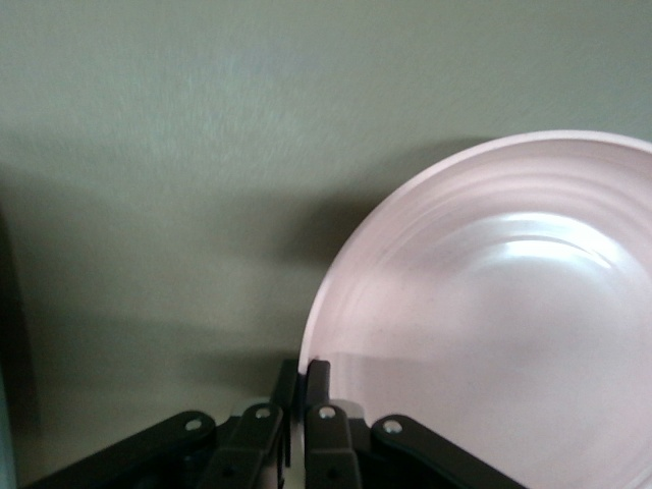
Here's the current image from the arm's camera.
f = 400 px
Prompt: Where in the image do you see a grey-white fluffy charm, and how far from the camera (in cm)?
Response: Not in the image

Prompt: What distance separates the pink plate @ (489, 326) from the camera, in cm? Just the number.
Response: 17.3

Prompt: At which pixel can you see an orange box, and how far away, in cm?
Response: Orange box not visible

